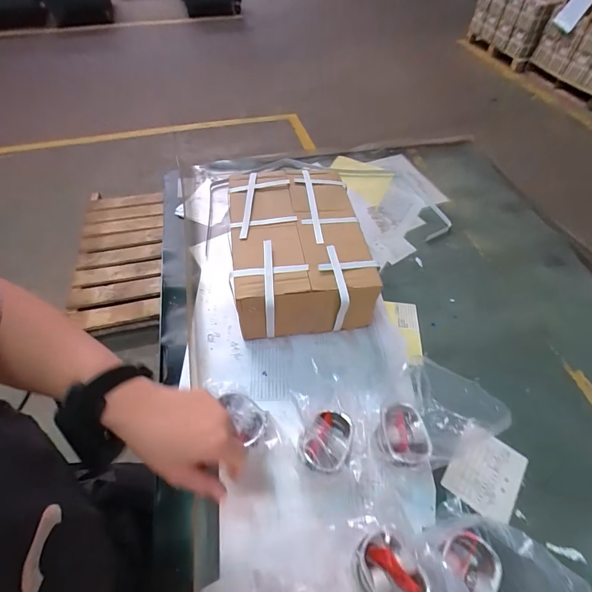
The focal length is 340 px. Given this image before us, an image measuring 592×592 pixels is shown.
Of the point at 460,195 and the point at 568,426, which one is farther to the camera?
the point at 460,195

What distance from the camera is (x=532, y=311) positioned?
61.4 cm

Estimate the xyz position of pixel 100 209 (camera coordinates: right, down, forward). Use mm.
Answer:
(-1072, -476, 1893)

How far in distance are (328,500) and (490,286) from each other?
1.590 ft

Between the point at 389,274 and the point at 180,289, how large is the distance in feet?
1.319

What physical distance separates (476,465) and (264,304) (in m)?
0.361

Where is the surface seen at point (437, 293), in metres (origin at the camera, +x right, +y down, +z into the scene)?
(0.267, -0.004, 0.651)

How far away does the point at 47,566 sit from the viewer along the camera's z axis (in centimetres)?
20.2

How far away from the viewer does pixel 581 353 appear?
56.6cm

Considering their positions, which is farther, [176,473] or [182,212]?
[182,212]

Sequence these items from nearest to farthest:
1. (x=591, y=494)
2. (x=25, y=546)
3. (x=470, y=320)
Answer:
(x=25, y=546), (x=591, y=494), (x=470, y=320)

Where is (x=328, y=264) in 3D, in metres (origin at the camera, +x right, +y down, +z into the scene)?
(0.049, -0.047, 0.518)

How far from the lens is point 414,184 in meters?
0.818

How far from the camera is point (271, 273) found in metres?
0.509

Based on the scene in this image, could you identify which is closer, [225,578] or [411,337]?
[225,578]

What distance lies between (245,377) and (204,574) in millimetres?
238

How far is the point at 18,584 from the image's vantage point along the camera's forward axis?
17.9 cm

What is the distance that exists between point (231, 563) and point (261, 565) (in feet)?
0.112

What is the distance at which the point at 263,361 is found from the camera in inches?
21.45

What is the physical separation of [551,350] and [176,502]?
0.611 m

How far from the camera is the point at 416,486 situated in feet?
1.450

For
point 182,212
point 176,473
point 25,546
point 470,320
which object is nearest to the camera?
point 25,546

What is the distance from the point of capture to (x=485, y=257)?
0.703m
